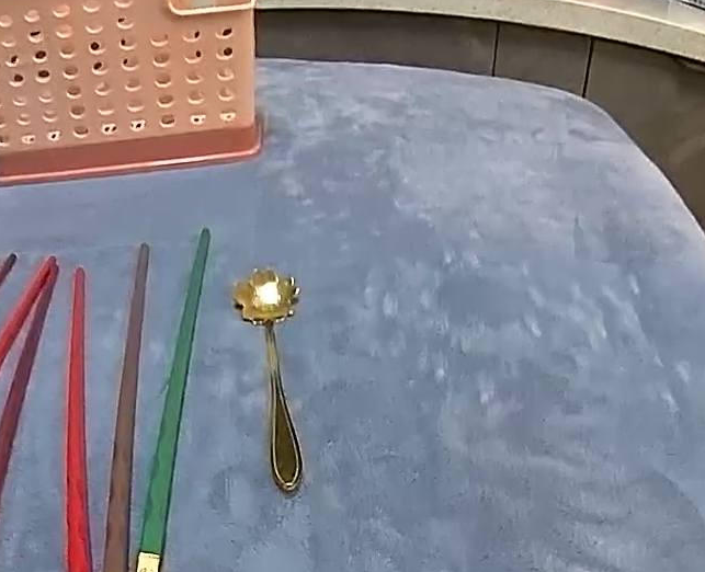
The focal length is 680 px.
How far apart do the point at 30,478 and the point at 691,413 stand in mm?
271

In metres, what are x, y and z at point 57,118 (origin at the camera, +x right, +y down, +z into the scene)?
(-0.183, -0.117, 0.403)

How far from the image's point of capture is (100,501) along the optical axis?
0.711 ft

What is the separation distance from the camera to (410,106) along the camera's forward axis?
21.03 inches

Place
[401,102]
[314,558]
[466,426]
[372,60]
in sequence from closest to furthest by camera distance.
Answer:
[314,558]
[466,426]
[401,102]
[372,60]

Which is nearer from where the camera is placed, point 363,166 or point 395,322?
point 395,322

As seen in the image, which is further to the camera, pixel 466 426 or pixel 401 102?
pixel 401 102

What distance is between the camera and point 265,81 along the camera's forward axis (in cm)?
58.1

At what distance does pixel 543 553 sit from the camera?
8.20 inches

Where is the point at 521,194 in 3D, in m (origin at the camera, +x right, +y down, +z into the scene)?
(0.104, -0.061, 0.417)

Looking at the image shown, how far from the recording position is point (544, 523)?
21.8cm

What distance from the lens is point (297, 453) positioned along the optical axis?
0.238 meters

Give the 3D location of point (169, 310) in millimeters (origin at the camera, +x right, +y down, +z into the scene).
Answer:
(-83, 9, 305)

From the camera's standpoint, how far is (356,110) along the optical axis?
523 millimetres

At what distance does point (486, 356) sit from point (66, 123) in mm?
299

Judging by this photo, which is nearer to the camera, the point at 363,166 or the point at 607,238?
the point at 607,238

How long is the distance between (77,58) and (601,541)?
38.1cm

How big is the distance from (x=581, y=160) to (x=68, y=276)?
0.348 metres

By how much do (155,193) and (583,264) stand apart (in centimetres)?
25.0

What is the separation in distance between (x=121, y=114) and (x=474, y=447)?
0.302 metres

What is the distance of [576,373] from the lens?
0.282m

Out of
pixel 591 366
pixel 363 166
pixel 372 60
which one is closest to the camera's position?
pixel 591 366

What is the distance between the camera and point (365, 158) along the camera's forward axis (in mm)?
446
